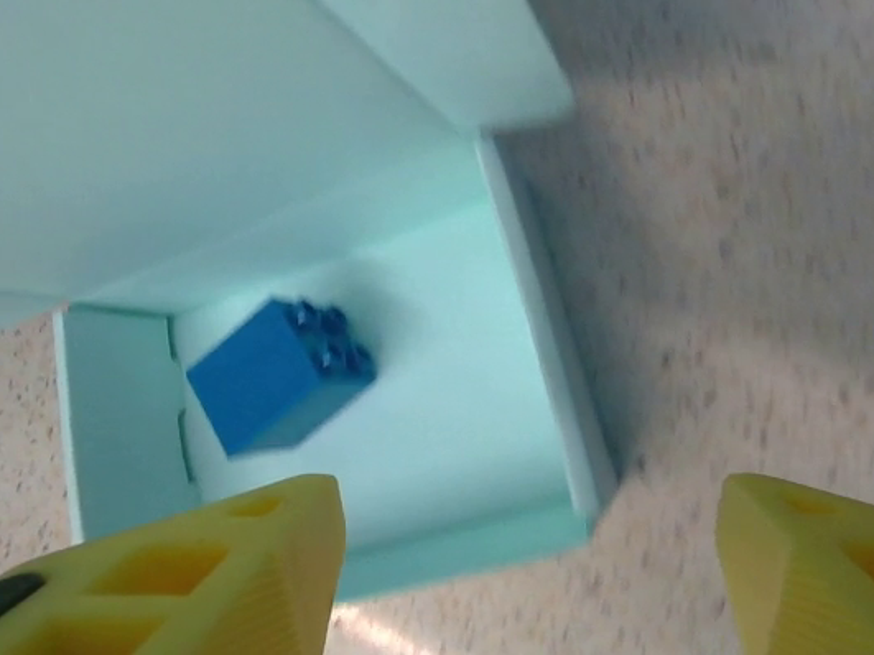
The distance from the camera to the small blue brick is 18.5 centimetres.
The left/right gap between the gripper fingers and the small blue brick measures 6.7 centimetres left.
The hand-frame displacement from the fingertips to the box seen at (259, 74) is 5.1 centimetres left, 5.1 centimetres up and 5.7 centimetres forward.
